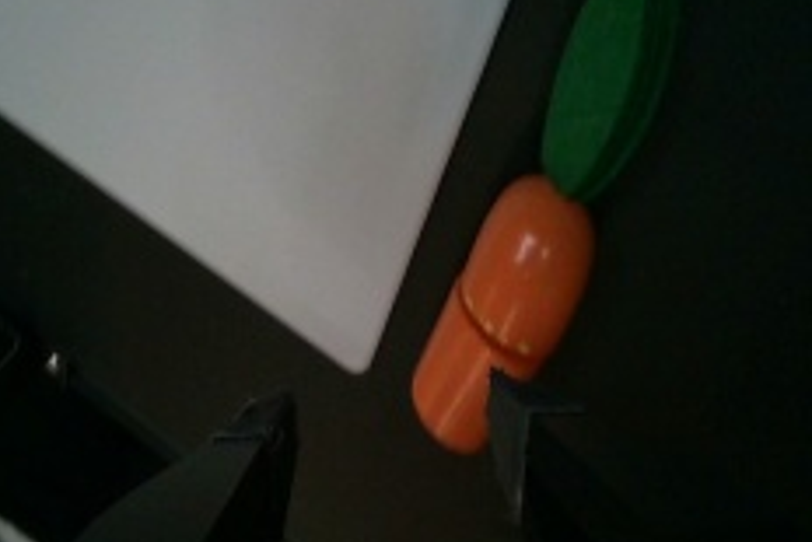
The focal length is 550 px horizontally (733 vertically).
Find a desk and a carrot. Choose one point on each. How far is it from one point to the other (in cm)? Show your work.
Desk: at (698, 246), depth ≈ 16.4 cm
Carrot: at (509, 302), depth ≈ 16.8 cm
Offset across the image ≈ 5.8 cm
Depth offset = 16.8 − 16.4 = 0.4 cm
Distance = √(offset across the image² + depth offset²) = √(5.8² + 0.4²) = 5.8 cm
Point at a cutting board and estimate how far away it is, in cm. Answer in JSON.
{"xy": [232, 71], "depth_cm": 20.4}
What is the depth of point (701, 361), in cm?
17.6
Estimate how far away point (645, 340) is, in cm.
18.0
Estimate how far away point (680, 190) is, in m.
0.161
